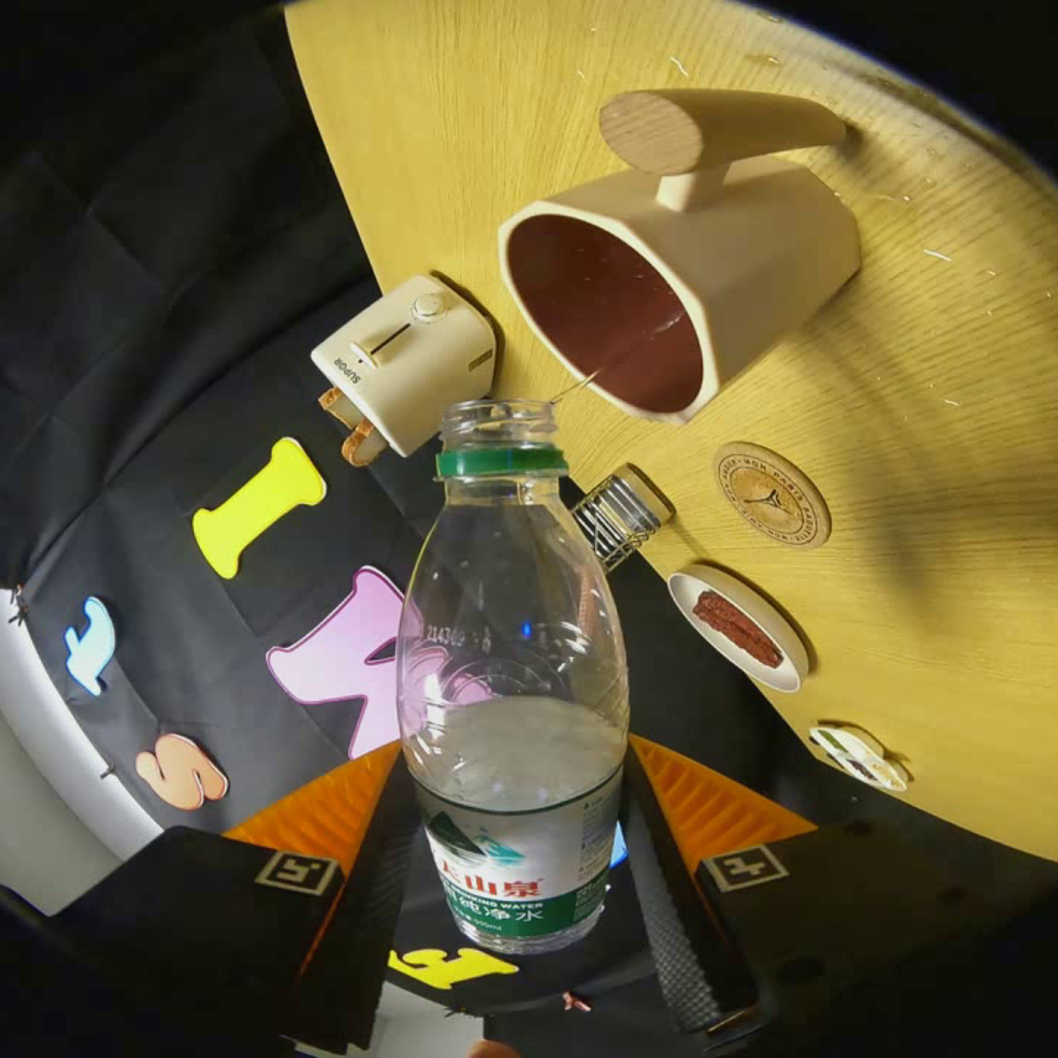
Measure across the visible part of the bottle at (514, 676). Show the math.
Physical size ≈ 5.5 cm
Opposite edges: (399, 680), (626, 673)
Apparent size = √((626 - 399)² + (680 - 673)²) = 227 px
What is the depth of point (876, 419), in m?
0.17
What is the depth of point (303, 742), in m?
0.72
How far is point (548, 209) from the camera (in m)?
0.09
